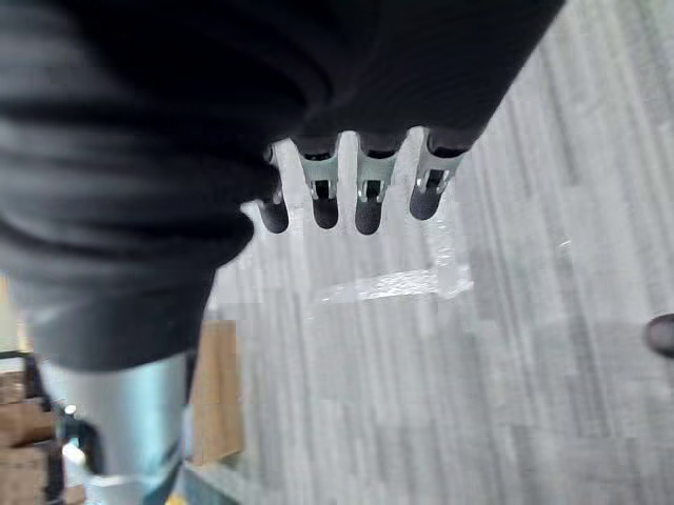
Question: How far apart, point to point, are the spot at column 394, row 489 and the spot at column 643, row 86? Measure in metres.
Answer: 0.883 m

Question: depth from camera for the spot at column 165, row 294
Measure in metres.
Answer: 0.071 m

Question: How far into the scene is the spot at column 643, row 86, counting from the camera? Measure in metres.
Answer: 0.490 m

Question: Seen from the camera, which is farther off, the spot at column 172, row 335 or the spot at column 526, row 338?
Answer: the spot at column 526, row 338

